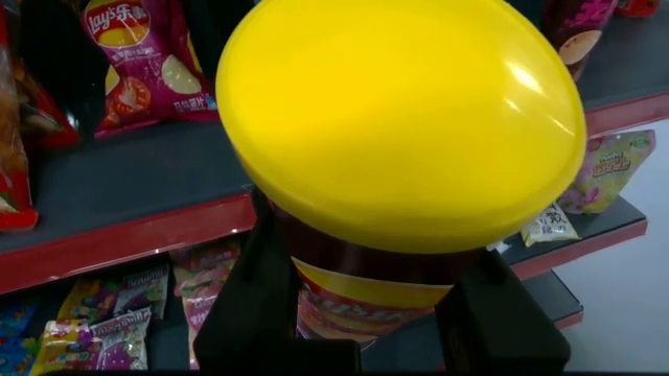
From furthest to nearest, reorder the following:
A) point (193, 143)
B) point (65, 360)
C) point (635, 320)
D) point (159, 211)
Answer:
point (635, 320) → point (65, 360) → point (193, 143) → point (159, 211)

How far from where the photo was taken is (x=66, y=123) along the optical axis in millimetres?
444

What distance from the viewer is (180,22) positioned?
0.451 meters

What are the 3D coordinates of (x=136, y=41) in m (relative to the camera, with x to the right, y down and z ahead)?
(-0.241, -0.186, 0.407)

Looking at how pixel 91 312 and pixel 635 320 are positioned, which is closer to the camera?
pixel 91 312

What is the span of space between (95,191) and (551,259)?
0.882 meters

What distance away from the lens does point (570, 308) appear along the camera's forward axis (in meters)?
1.105

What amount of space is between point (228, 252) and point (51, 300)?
0.392 metres

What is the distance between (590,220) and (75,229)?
102.1 cm

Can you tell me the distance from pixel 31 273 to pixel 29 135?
0.201m

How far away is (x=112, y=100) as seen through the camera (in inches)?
16.75

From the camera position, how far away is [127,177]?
384 mm

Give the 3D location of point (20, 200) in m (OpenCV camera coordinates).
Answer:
(-0.322, 0.006, 0.345)

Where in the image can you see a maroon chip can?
[398,124]

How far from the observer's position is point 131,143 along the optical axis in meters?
0.433

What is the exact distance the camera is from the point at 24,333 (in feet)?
2.293

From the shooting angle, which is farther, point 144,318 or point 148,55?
point 144,318

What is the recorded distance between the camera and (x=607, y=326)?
1.207 m
